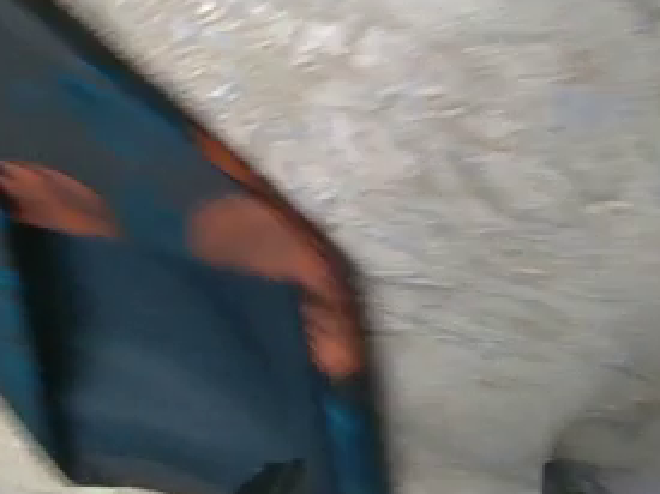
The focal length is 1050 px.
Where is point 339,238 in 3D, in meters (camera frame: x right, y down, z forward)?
(0.002, -0.001, 0.142)

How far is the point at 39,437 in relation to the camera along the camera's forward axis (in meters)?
0.188

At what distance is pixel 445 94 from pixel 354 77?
1.2 cm

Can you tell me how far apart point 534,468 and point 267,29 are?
0.245ft

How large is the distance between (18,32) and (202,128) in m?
0.027

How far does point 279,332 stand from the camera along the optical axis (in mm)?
157

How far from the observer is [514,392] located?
14.4cm

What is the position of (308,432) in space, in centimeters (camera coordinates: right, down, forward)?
(-0.3, 2.9, 16.8)

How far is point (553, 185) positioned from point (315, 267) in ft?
0.128

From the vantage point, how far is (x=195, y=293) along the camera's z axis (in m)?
0.160

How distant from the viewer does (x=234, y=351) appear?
166 mm

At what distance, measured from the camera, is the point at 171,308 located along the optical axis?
6.51 inches

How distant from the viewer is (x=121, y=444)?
184mm

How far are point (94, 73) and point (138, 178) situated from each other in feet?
0.052

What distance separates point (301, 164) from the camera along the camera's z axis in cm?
13.8

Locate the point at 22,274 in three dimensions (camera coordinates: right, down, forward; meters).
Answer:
(-0.048, 0.004, 0.171)

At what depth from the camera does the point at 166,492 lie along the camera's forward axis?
0.201 metres
